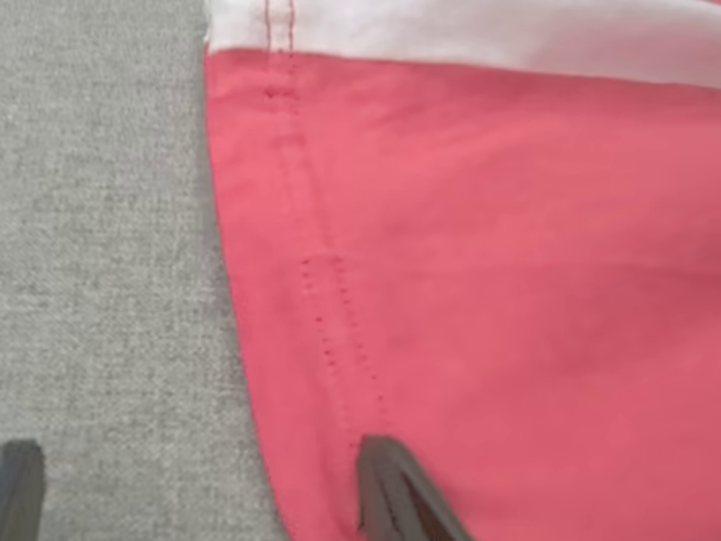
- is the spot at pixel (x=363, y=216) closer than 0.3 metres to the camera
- yes
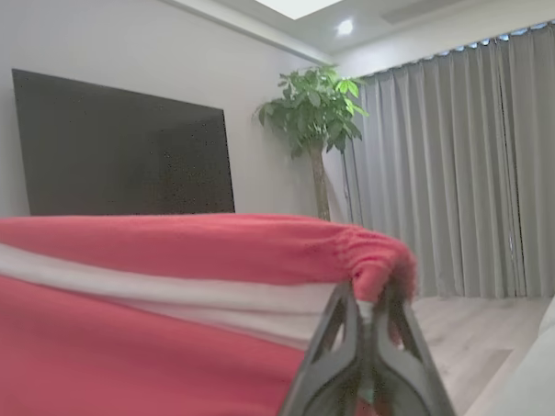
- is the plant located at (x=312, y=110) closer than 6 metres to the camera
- yes
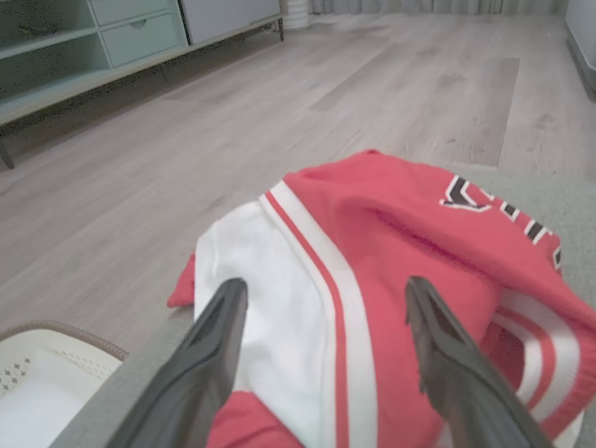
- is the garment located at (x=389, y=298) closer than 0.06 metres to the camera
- no
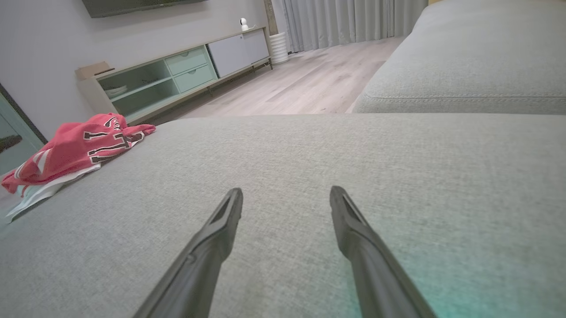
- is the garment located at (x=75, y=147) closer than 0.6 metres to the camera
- yes
